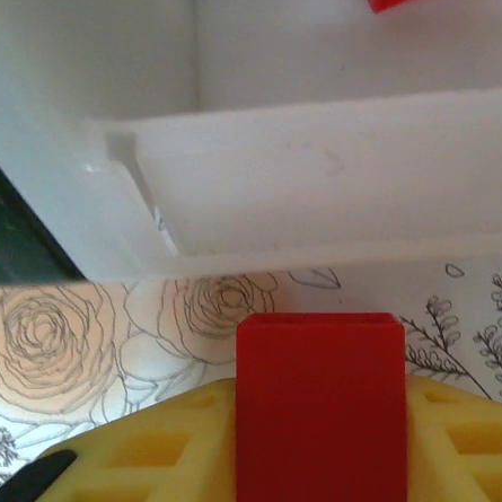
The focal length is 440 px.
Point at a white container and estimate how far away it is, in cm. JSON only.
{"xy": [231, 100], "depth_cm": 9.9}
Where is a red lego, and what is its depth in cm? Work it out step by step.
Pixel: (322, 434)
Edges: (236, 407), (405, 407)
Apparent size = 405 - 236 = 169 px
Real size: about 3.1 cm
Depth = focal length * real size / apparent size = 440 * 3.1 / 169 = 8.1 cm
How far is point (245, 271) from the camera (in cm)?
6.9
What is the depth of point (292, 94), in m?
0.098
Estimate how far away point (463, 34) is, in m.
0.096
